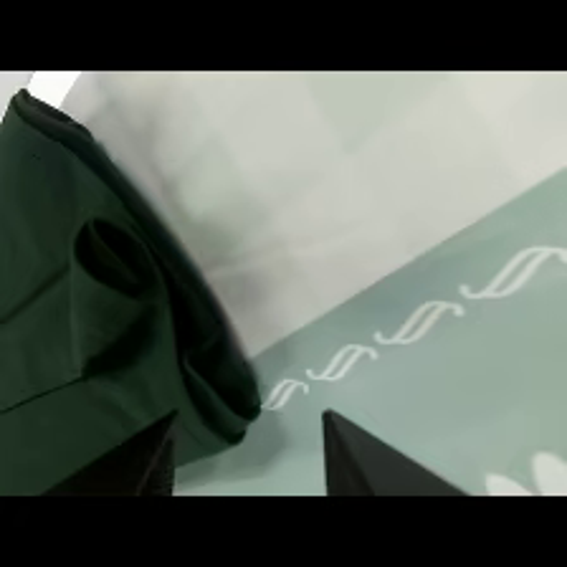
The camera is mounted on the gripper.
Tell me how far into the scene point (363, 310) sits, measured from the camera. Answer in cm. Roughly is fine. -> 22 centimeters
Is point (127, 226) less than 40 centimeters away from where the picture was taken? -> yep
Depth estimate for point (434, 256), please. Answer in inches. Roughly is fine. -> 8 inches
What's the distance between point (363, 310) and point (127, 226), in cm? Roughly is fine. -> 11 centimeters
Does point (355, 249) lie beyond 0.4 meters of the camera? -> nope
